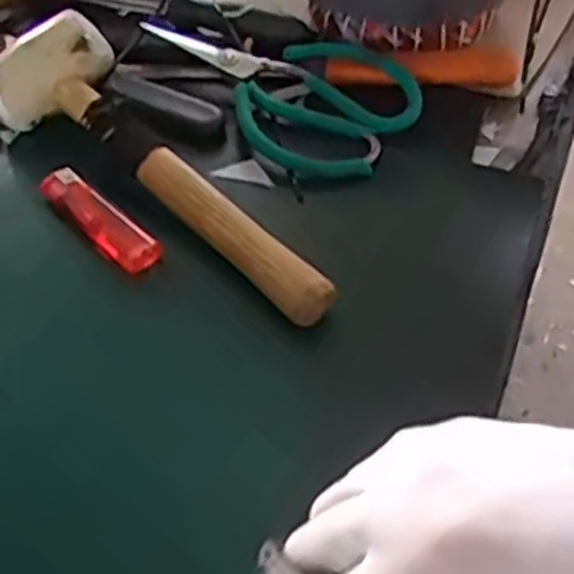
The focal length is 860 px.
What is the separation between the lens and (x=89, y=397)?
0.405m

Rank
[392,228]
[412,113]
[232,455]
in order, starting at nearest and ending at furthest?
[232,455] < [392,228] < [412,113]

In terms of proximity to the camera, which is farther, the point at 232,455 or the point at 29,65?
the point at 29,65

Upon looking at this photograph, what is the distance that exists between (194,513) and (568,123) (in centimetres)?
31.8

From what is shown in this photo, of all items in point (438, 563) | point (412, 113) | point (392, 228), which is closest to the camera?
point (438, 563)

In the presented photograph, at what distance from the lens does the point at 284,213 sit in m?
0.459

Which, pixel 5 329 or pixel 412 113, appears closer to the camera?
pixel 5 329

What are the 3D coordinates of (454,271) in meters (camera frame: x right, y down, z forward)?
(0.086, -0.008, 0.436)

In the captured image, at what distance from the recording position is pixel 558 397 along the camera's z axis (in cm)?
133.3

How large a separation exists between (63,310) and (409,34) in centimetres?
28.7

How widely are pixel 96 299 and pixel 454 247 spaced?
18.4cm

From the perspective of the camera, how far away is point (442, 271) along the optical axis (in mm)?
437

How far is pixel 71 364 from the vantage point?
1.340ft

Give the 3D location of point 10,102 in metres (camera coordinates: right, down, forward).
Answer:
(-0.158, -0.106, 0.490)

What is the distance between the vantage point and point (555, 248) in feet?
4.845

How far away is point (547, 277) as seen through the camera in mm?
1437

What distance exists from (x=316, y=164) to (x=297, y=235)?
0.170 feet

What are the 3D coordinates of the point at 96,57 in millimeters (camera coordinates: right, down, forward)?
(-113, -136, 506)

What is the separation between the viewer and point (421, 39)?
0.551m

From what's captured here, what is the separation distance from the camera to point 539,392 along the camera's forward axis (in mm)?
1341

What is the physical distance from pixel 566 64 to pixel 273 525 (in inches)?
13.84

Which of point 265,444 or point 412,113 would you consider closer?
point 265,444

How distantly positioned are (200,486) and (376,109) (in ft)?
0.787
